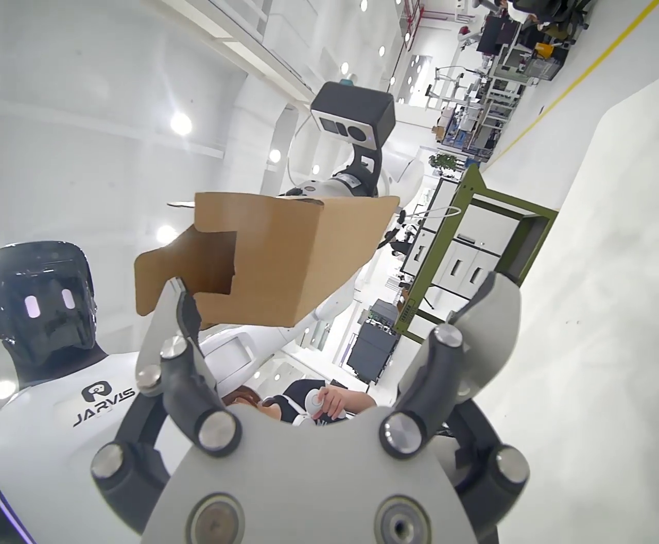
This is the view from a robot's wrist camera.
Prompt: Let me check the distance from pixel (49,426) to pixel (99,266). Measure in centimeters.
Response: Around 400.1 cm, point to point.

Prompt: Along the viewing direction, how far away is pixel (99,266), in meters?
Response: It's 3.290 m away.

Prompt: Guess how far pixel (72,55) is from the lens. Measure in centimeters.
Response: Roughly 239.9 cm.

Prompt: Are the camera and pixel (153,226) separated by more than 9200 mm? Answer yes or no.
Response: No.

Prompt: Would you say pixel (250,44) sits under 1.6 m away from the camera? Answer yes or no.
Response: No.

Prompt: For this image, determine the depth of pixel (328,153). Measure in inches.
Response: I'd estimate 248.8 in.

